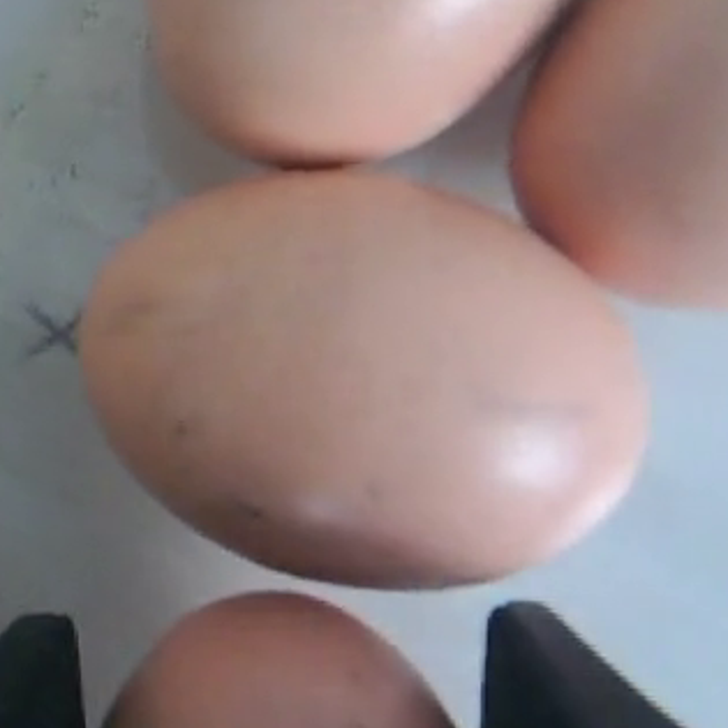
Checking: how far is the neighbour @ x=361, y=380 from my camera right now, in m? 0.105 meters.
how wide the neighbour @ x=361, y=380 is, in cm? 4.0 centimeters.
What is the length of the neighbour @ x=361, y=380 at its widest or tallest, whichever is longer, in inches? 2.3 inches.
